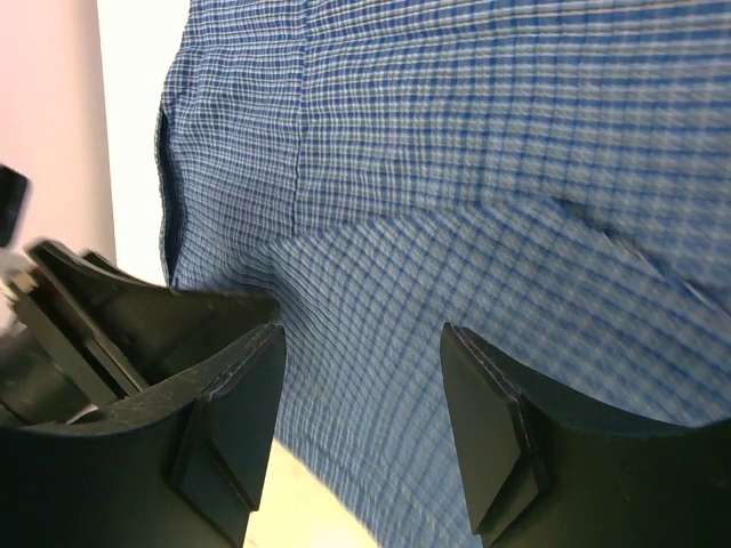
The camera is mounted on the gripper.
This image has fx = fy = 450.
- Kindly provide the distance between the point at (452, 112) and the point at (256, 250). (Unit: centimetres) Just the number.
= 16.4
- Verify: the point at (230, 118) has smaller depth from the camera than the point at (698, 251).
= No
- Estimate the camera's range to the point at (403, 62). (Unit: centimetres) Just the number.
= 19.9
